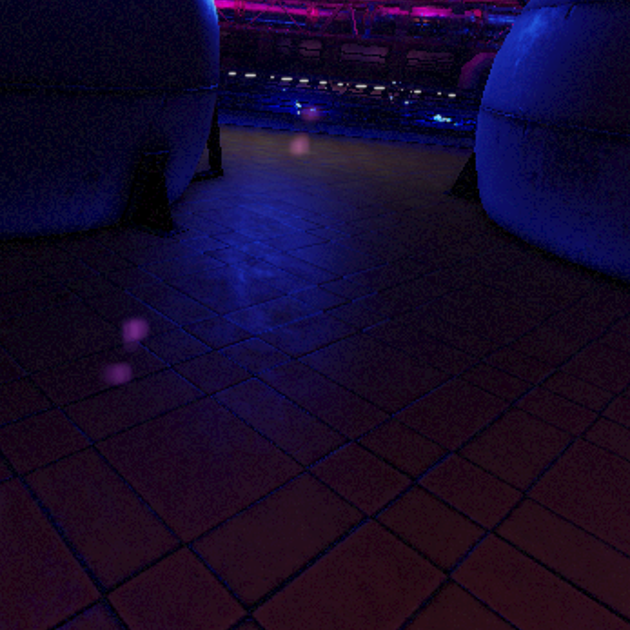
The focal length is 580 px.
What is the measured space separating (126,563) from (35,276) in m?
3.42

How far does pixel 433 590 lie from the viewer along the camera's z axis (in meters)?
3.00

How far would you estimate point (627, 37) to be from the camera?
6840 millimetres

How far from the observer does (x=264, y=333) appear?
16.4ft

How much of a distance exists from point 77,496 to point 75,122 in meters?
4.10

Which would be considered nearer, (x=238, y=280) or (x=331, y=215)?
(x=238, y=280)

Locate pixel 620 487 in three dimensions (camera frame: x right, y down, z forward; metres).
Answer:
(1.76, 0.97, 3.97)

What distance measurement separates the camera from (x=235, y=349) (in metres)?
4.66

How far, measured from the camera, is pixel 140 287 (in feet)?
17.7

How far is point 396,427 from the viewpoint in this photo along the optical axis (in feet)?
13.5

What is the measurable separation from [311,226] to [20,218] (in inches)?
151

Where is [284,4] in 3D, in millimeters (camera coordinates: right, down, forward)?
(-2180, -22333, 39010)

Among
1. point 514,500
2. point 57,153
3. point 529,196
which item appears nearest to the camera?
point 514,500

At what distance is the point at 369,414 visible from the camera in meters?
4.18

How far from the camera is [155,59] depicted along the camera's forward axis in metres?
6.10

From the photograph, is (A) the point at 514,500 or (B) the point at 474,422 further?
(B) the point at 474,422

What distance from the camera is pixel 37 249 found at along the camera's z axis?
586 centimetres

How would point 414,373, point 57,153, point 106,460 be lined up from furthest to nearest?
point 57,153
point 414,373
point 106,460

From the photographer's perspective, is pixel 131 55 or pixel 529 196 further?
pixel 529 196

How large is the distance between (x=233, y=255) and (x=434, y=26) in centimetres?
3046

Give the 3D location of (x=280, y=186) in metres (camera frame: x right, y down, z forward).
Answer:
(-0.64, -2.31, 10.10)

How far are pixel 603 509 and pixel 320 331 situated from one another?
2.31 metres

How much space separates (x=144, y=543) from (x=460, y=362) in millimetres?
3062
